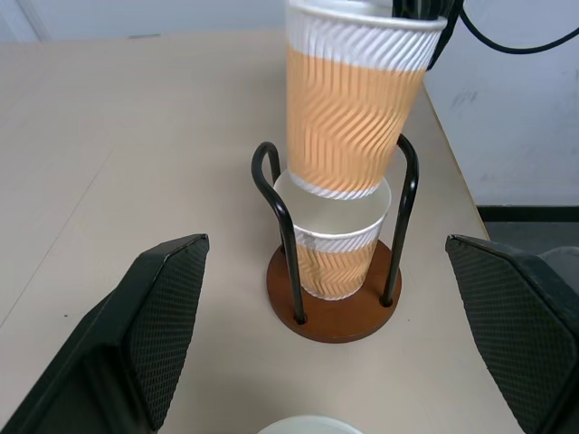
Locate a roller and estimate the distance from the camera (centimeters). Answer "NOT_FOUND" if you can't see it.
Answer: NOT_FOUND
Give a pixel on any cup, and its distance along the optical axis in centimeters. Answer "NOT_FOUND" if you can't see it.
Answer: (336, 247), 20 cm
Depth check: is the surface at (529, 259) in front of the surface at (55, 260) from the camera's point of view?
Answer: Yes.
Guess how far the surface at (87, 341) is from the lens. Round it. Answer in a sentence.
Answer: The range from the camera to the surface at (87, 341) is 6 cm.
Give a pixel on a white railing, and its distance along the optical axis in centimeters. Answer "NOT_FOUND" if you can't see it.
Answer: NOT_FOUND
